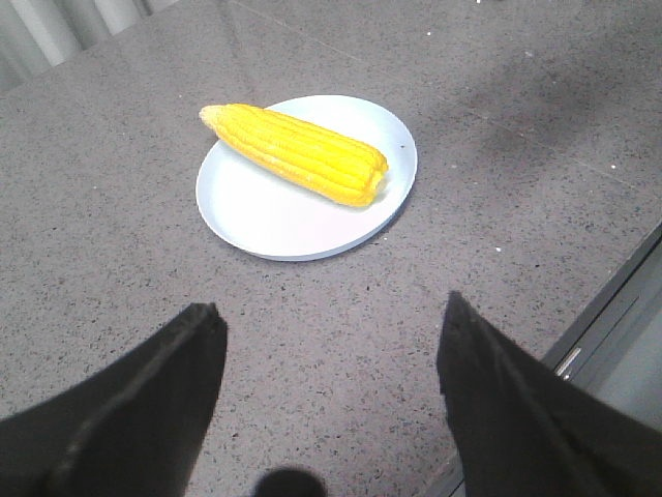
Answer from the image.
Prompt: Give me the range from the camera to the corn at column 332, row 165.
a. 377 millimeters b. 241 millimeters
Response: a. 377 millimeters

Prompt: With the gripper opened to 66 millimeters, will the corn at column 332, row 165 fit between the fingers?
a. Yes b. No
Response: a. Yes

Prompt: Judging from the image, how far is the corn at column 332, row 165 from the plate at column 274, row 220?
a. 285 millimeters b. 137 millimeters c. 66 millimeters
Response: c. 66 millimeters

